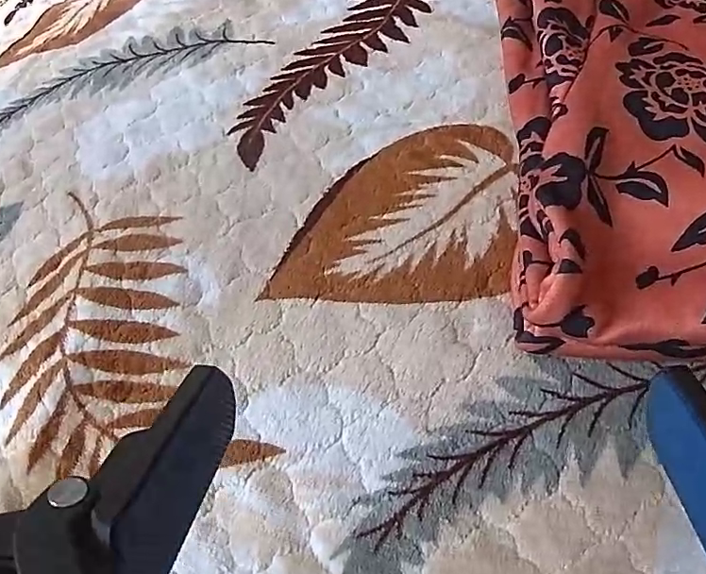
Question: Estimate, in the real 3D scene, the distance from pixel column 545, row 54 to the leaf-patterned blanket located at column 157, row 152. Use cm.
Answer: 22.2

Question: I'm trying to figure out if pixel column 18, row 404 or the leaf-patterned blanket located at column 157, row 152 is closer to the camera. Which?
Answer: pixel column 18, row 404

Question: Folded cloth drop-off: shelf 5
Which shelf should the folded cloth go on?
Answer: The folded cloth should go on shelf 5.

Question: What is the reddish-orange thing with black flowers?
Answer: It is a piece of folded fabric.

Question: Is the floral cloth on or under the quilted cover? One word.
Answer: On

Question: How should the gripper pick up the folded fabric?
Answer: Pinch a folded edge gently and lift slowly so it doesn't drag the cover beneath it.

